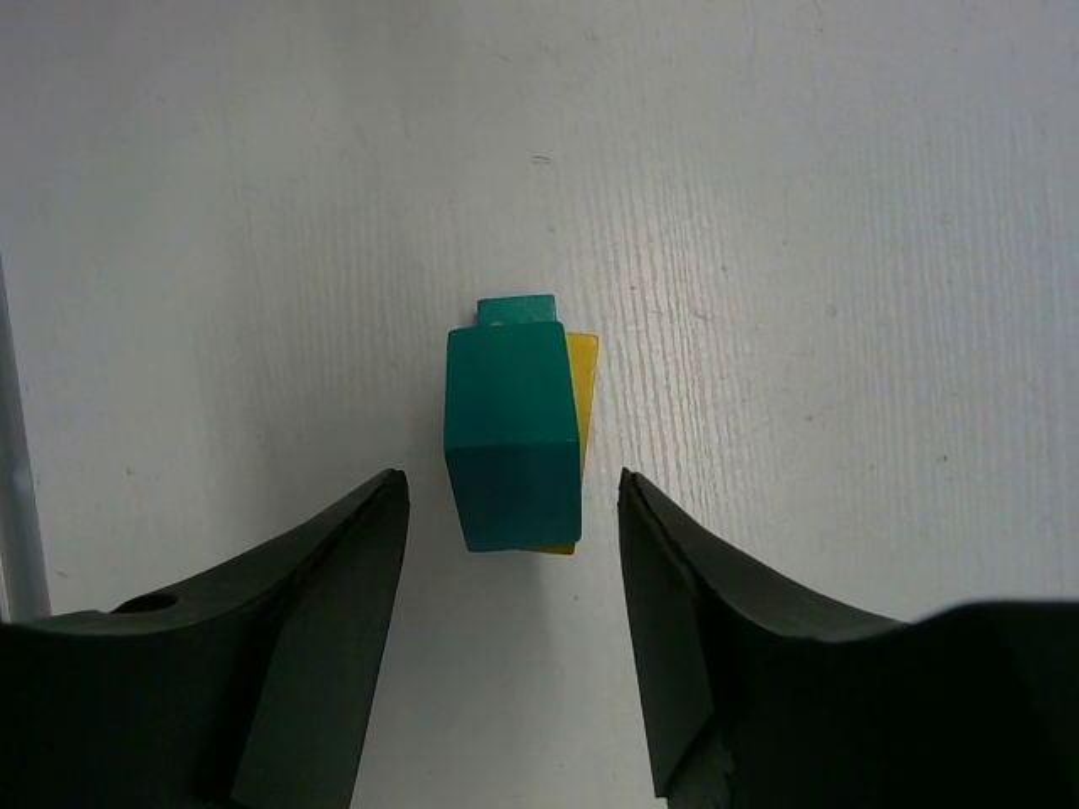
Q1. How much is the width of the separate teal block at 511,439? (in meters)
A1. 0.025

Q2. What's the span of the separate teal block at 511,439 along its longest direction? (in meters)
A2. 0.047

